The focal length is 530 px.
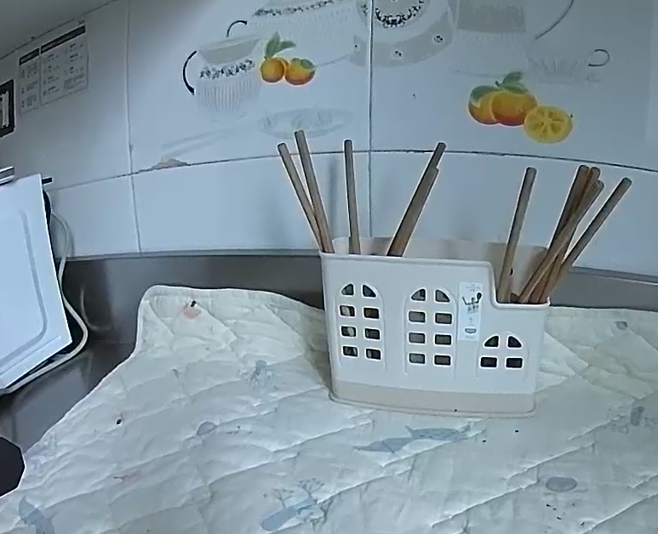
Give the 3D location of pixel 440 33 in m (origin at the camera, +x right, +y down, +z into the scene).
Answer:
(0.095, -0.237, 0.480)

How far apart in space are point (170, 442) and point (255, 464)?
0.096 m

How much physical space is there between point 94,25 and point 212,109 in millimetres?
259

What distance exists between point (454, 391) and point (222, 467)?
8.27 inches

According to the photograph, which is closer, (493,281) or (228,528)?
(228,528)

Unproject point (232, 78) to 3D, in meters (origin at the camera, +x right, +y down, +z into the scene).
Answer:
(-0.118, -0.220, 0.576)

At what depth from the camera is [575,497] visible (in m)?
0.315

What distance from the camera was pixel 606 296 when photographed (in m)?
0.459

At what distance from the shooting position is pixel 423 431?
42.0 centimetres

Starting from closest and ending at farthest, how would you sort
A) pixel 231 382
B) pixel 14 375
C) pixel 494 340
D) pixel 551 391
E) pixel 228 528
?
pixel 228 528, pixel 494 340, pixel 551 391, pixel 231 382, pixel 14 375

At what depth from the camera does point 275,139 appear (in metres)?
0.577

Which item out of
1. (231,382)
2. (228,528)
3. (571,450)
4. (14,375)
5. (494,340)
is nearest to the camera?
(228,528)

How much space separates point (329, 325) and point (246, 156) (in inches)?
9.52

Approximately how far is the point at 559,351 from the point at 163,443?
389 millimetres

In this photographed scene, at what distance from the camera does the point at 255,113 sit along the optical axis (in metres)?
0.577

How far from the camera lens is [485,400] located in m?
0.434

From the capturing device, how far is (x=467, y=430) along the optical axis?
41.5 centimetres

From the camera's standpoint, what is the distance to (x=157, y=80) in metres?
0.614

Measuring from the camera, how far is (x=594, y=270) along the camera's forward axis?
0.472 meters

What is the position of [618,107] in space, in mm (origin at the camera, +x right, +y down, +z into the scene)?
(258, -167, 431)

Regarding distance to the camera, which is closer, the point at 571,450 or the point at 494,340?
the point at 571,450

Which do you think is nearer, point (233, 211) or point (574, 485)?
point (574, 485)
